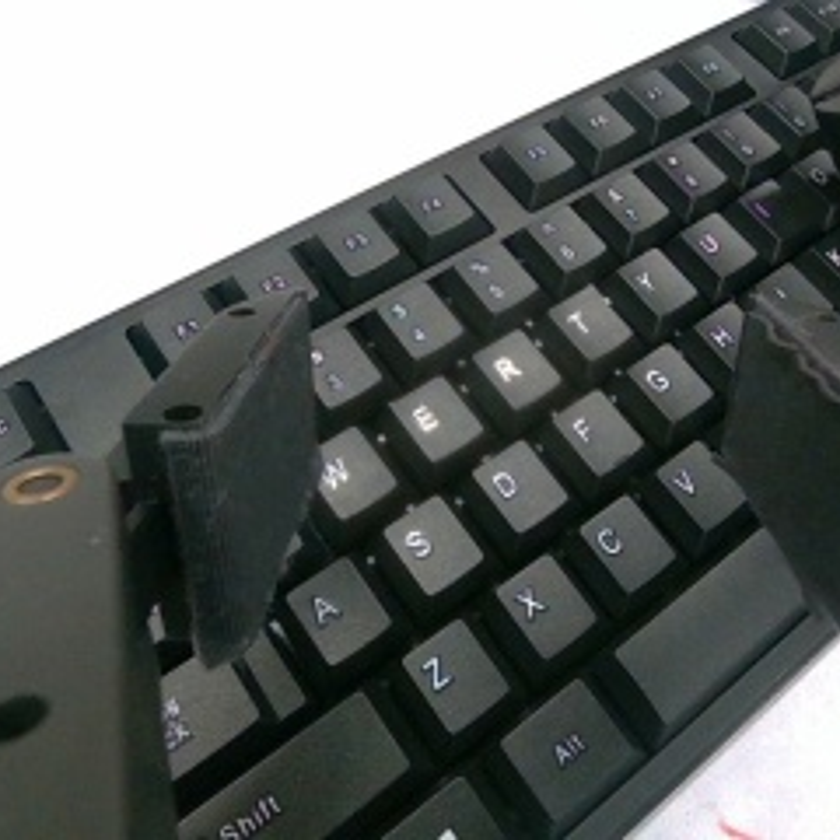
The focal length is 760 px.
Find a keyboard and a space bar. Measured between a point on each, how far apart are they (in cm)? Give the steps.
Keyboard: pixel (470, 694), depth: about 12.0 cm
Space bar: pixel (715, 628), depth: about 13.0 cm
Gap in the image plane: about 4.3 cm
Depth gap = 13.0 - 12.0 = 1.0 cm
Straight-line distance = sqrt(gap in the image plane^2 + depth gap^2) = sqrt(4.3^2 + 1.0^2) = 4.4 cm
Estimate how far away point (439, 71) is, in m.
0.211
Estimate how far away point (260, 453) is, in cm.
8.8
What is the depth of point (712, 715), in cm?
12.7
